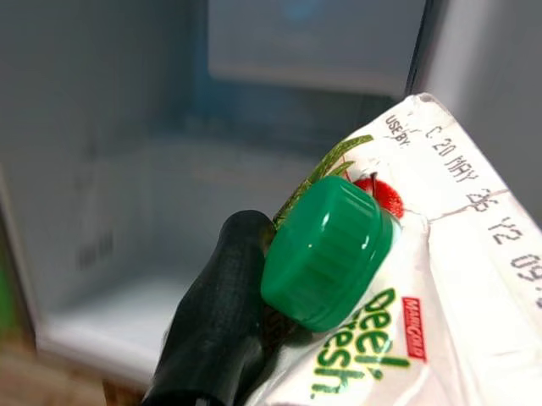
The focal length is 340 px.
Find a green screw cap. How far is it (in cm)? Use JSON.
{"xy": [327, 250], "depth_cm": 6.0}
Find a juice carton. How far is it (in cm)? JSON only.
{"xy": [406, 279], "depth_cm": 6.1}
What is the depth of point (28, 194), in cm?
34.6
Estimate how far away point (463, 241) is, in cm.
6.6
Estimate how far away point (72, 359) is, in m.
0.387
